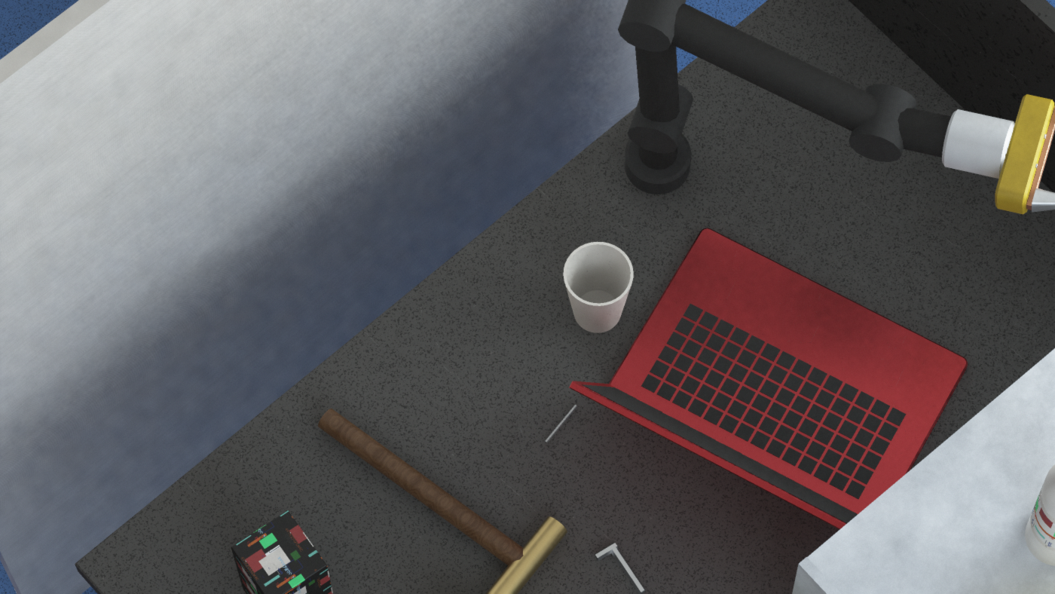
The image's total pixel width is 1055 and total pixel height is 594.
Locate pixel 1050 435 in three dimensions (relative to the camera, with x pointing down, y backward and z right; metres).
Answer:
(0.135, -3.136, 0.510)

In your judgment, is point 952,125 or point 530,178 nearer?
point 952,125

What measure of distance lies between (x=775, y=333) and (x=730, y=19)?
1.103 metres

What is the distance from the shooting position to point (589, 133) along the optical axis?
4274 mm

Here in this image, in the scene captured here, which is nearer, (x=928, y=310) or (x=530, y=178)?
(x=928, y=310)

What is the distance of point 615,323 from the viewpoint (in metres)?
3.492

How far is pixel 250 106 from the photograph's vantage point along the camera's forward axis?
3460 millimetres

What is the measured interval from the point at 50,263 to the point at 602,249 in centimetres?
58.5

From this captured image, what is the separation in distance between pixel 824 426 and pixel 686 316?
0.194 meters

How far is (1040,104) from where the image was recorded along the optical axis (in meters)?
3.271

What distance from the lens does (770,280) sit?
11.508 ft

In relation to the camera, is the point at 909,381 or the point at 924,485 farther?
the point at 909,381

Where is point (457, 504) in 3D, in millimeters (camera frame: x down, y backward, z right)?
(219, -3396, -74)

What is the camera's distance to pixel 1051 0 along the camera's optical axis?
14.784ft

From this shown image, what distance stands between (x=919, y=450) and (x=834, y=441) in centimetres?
9.1

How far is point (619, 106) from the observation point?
14.044 ft

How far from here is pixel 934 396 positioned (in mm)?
3452
